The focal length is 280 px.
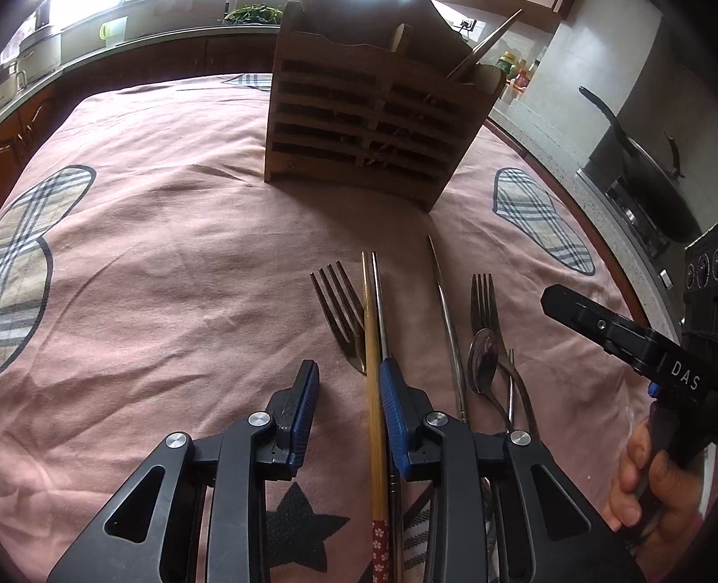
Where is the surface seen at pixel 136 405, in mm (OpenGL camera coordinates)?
(-96, -49, -86)

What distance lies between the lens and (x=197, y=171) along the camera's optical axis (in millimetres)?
176

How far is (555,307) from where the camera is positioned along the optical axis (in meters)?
0.125

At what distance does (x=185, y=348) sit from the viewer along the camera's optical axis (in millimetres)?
110

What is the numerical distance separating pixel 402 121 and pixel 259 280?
13.8 cm

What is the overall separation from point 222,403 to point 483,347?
13.0 cm

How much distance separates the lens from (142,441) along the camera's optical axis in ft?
0.257

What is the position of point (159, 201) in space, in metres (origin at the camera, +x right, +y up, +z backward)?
(-0.135, 0.063, -0.150)

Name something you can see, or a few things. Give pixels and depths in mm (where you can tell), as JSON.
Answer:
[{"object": "fork", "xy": [340, 306], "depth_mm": 149}, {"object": "black wok", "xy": [652, 179]}, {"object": "metal chopstick", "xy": [447, 316], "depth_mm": 163}, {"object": "spoon", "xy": [483, 357], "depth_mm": 135}, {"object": "wooden utensil holder", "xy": [365, 120], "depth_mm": 162}, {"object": "wooden chopstick", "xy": [374, 384], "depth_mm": 127}]

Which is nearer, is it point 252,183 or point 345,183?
point 252,183

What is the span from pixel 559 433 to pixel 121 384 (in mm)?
261

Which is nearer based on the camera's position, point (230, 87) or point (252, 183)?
point (252, 183)

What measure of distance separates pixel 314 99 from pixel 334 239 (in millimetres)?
95

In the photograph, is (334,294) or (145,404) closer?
(145,404)

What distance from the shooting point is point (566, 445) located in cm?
13.8

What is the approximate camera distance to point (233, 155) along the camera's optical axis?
19.8 centimetres

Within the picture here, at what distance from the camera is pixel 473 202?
26.7cm

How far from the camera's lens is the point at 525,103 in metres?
0.680
